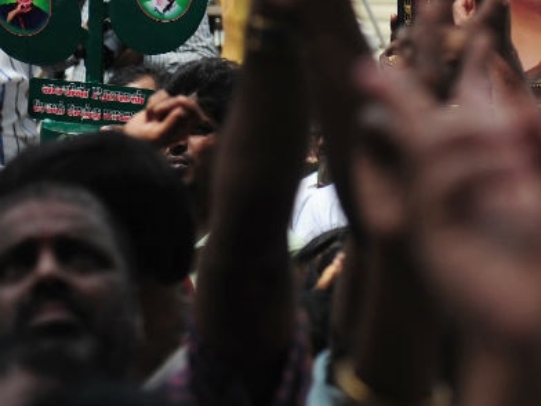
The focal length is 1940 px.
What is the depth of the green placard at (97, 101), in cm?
514.8
